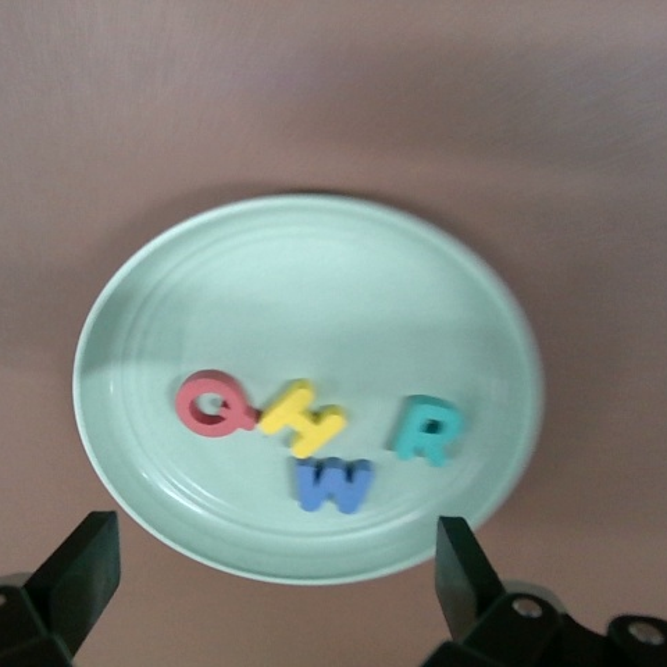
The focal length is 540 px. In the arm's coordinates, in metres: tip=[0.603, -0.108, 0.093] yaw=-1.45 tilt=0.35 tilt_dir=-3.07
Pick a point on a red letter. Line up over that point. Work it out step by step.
Red letter: pixel (235, 416)
Spot straight below the gripper: (292, 390)
Gap right in the picture ≈ -0.027 m
Gap up in the picture ≈ -0.014 m
Picture right, in the arm's axes = (cos(yaw), sin(yaw)) = (cos(-1.45), sin(-1.45)) = (0.121, -0.993)
Picture up, in the arm's axes = (-sin(yaw), cos(yaw)) = (0.993, 0.121)
Move = gap right * picture right + gap up * picture up = -0.027 * (0.121, -0.993) + (-0.014) * (0.993, 0.121) = (-0.017, 0.025) m
Target = tip + move = (0.603, -0.108) + (-0.017, 0.025) = (0.586, -0.083) m
Distance to move = sqrt((-0.017)^2 + 0.025^2) = 0.030 m
Already lined up (within 0.02 m)? 0.030 >= 0.02, so no
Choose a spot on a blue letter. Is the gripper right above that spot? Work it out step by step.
Blue letter: pixel (325, 478)
Spot straight below the gripper: (292, 390)
Gap right in the picture ≈ 0.015 m
Gap up in the picture ≈ -0.051 m
Picture right, in the arm's axes = (cos(yaw), sin(yaw)) = (cos(-1.45), sin(-1.45)) = (0.121, -0.993)
Picture up, in the arm's axes = (-sin(yaw), cos(yaw)) = (0.993, 0.121)
Move = gap right * picture right + gap up * picture up = 0.015 * (0.121, -0.993) + (-0.051) * (0.993, 0.121) = (-0.049, -0.021) m
Target = tip + move = (0.603, -0.108) + (-0.049, -0.021) = (0.554, -0.129) m
Distance to move = sqrt((-0.049)^2 + (-0.021)^2) = 0.053 m
Lined up (within 0.02 m)? 0.053 >= 0.02, so no
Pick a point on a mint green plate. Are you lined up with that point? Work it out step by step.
Mint green plate: pixel (341, 292)
Spot straight below the gripper: (292, 390)
Gap right in the picture ≈ 0.023 m
Gap up in the picture ≈ 0.046 m
Picture right, in the arm's axes = (cos(yaw), sin(yaw)) = (cos(-1.45), sin(-1.45)) = (0.121, -0.993)
Picture up, in the arm's axes = (-sin(yaw), cos(yaw)) = (0.993, 0.121)
Move = gap right * picture right + gap up * picture up = 0.023 * (0.121, -0.993) + 0.046 * (0.993, 0.121) = (0.048, -0.017) m
Target = tip + move = (0.603, -0.108) + (0.048, -0.017) = (0.651, -0.125) m
Distance to move = sqrt(0.048^2 + (-0.017)^2) = 0.051 m
Lined up (within 0.02 m)? 0.051 >= 0.02, so no
